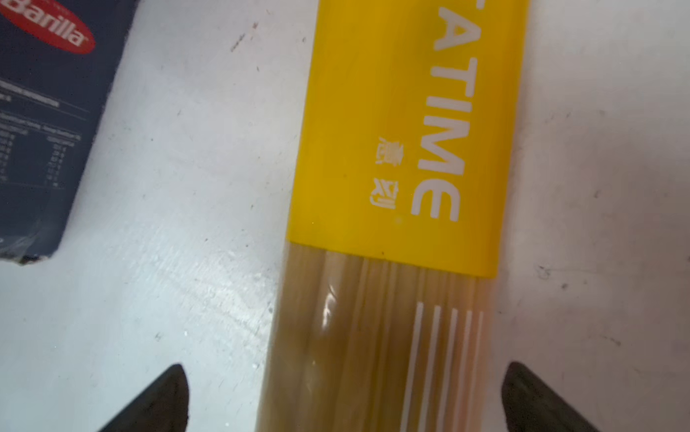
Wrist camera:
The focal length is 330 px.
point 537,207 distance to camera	13.4cm
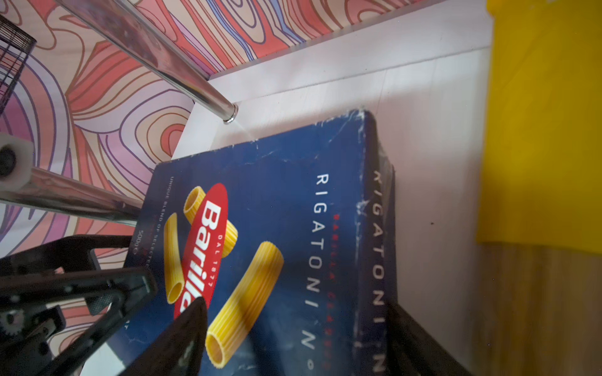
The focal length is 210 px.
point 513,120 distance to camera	10.3cm
